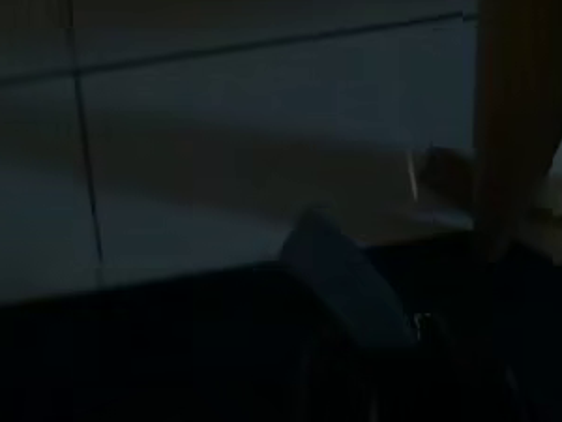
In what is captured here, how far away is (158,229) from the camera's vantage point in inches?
26.83

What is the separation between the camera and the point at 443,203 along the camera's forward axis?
2.221 ft

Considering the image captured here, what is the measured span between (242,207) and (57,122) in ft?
0.601

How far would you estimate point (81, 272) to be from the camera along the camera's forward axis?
67.5 centimetres

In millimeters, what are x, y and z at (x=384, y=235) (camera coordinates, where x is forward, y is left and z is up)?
(674, -93, -22)

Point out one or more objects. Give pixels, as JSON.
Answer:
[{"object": "wooden table leg", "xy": [557, 14]}]

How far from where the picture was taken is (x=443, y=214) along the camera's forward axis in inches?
26.58

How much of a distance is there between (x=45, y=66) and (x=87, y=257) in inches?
7.12

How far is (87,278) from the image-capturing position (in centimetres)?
67.3

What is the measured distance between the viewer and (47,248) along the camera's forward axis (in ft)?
2.219

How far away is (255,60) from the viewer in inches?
28.08

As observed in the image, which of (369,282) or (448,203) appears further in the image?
(448,203)

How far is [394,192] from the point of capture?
0.681 m

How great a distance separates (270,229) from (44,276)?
7.87 inches

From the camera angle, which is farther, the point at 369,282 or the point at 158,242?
the point at 158,242

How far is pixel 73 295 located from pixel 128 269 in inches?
2.02

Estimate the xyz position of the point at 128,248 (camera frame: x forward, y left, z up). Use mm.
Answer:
(677, 133, -33)
